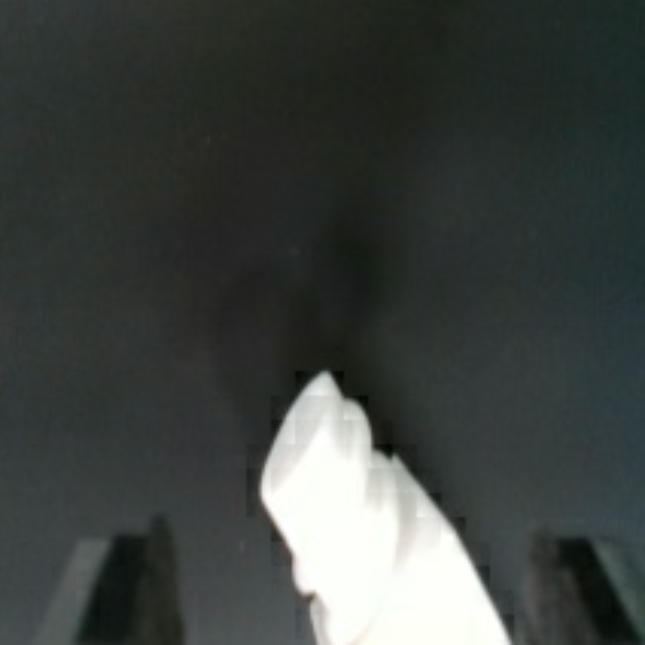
Query: How far does the camera sit from pixel [439, 333]?
a: 24.5 centimeters
b: 12.4 centimeters
Result: b
Query: How far does the camera sit from pixel [13, 463]?
a: 10.3 centimeters
b: 6.6 centimeters
c: 16.1 centimeters
d: 4.3 centimeters
Result: a
Query: How far does the camera sit from pixel [101, 92]?
a: 2.1 centimeters
b: 6.0 centimeters
c: 10.2 centimeters
d: 3.5 centimeters
Result: c
